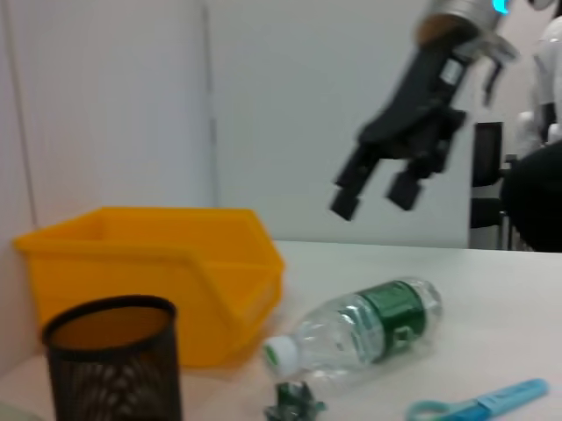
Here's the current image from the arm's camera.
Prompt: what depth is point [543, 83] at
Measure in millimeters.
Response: About 1853 mm from the camera.

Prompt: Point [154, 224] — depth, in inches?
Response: 23.0 in from the camera.

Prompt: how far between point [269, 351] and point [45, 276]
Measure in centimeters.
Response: Around 22.8 cm, point to point.

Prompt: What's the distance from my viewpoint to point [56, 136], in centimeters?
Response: The depth is 53.9 cm.

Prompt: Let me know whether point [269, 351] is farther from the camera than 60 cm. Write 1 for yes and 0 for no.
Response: 0

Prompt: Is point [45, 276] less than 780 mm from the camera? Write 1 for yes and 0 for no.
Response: 1

